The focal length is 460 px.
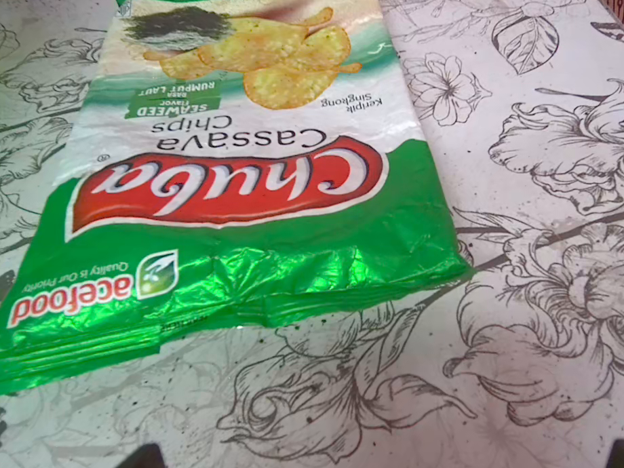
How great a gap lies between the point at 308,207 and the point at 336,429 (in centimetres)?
8.4

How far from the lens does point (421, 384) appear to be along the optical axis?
0.571 feet

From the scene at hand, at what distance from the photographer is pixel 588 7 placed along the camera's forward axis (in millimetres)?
295

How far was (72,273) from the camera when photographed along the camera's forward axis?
0.20 meters

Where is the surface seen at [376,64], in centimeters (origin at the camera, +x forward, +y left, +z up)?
(27.4, -4.1, 9.8)

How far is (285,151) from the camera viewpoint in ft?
0.79

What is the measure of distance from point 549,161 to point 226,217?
165mm

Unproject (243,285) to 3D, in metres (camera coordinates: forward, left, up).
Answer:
(0.186, 0.025, -0.018)

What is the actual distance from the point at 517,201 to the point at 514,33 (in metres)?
0.14

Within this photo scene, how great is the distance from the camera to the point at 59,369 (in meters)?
0.19

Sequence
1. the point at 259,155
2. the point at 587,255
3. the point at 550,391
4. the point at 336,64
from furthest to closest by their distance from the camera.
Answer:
the point at 336,64
the point at 259,155
the point at 587,255
the point at 550,391

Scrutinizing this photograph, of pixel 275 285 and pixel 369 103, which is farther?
pixel 369 103

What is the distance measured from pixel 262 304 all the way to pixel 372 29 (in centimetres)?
19.1

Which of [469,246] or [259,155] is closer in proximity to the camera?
[469,246]

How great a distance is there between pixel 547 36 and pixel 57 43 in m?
0.34

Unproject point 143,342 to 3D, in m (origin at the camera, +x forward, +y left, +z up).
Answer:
(0.189, 0.061, -0.038)

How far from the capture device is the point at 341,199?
8.02 inches

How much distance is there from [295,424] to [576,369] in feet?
0.36

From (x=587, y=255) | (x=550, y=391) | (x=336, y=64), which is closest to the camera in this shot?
(x=550, y=391)

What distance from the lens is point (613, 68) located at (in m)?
0.26

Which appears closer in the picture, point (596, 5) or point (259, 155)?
point (259, 155)

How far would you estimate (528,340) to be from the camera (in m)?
0.17

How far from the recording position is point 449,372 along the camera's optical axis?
6.87 inches
